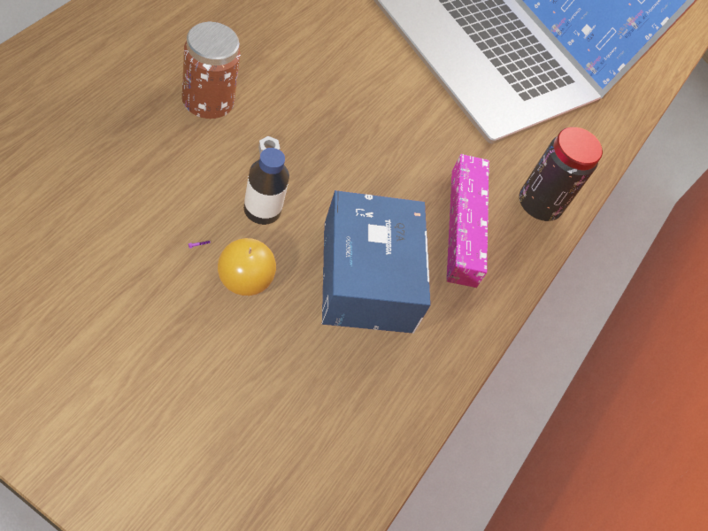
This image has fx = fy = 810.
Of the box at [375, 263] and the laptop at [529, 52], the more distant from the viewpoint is the laptop.
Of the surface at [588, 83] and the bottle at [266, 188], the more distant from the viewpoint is the surface at [588, 83].
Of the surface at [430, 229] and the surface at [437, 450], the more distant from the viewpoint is the surface at [430, 229].
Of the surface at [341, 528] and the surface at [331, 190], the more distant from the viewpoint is the surface at [331, 190].
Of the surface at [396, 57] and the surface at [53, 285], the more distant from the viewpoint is the surface at [396, 57].
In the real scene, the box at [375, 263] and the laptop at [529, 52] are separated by 553mm, point to point.
